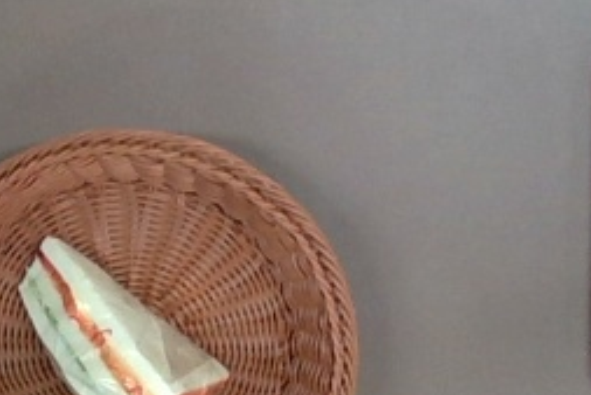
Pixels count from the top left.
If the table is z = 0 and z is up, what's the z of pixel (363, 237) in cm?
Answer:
Pixel (363, 237) is 0.0 centimetres above the table.
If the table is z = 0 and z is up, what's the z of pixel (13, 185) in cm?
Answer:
Pixel (13, 185) is 4.3 centimetres above the table.
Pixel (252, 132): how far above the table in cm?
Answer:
Relative to the table, the height of pixel (252, 132) is 0.0 centimetres.
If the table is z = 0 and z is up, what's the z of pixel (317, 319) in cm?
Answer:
Measured up from the table, pixel (317, 319) is at 4.2 centimetres.
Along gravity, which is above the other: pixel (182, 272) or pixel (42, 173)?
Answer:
The one that's higher is pixel (42, 173).
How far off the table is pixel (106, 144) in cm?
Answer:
Measured up from the table, pixel (106, 144) is at 5.2 centimetres.
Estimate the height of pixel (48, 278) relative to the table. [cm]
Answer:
Pixel (48, 278) is 5.0 centimetres above the table.
